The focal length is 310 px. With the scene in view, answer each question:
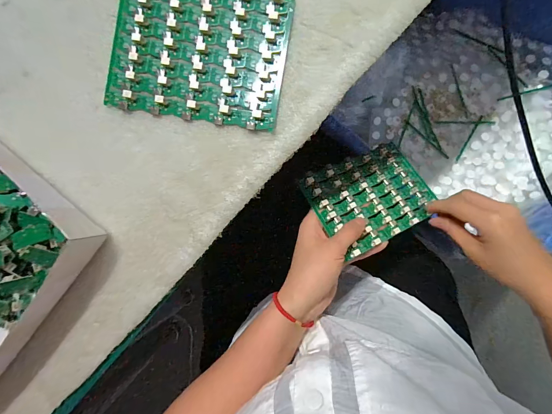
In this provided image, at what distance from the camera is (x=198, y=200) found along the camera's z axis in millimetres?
298

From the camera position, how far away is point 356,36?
259 millimetres

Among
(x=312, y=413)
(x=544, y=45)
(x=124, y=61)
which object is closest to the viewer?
(x=312, y=413)

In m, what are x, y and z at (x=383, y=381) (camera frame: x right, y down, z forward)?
(0.082, 0.132, 0.234)

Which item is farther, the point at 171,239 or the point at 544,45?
the point at 544,45

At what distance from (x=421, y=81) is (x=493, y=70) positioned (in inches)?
5.59

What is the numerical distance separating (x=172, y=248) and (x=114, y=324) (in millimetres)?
91

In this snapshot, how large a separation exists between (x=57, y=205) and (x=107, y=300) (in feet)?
0.322

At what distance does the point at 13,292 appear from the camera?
31.7cm

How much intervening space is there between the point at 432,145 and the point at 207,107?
0.484 metres

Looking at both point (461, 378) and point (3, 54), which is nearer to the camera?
point (461, 378)

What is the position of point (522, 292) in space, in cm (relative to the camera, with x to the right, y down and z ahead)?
(24.9, 8.6, 29.5)

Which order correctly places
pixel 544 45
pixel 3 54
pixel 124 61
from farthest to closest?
pixel 544 45, pixel 3 54, pixel 124 61

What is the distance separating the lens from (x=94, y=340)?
12.48 inches

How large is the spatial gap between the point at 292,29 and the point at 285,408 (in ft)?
1.011

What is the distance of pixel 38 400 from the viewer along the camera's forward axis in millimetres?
326

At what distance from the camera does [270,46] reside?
26.8cm

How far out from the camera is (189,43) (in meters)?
0.284

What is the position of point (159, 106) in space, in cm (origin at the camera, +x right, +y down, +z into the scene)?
(-10.5, -9.2, 29.1)

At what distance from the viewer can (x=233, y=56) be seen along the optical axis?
275mm

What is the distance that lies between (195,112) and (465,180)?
1.701 ft

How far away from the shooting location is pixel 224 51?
278 millimetres
